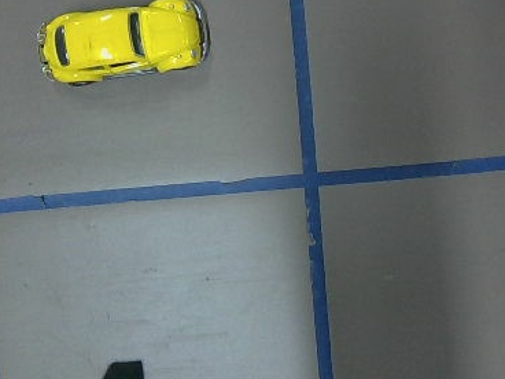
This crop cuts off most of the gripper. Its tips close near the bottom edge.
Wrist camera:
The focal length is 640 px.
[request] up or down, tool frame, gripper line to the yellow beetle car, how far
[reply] Up by 3.7 inches.
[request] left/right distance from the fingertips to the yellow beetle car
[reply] Left by 5.7 inches.
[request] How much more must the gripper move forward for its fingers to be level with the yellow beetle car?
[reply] 10.5 inches.
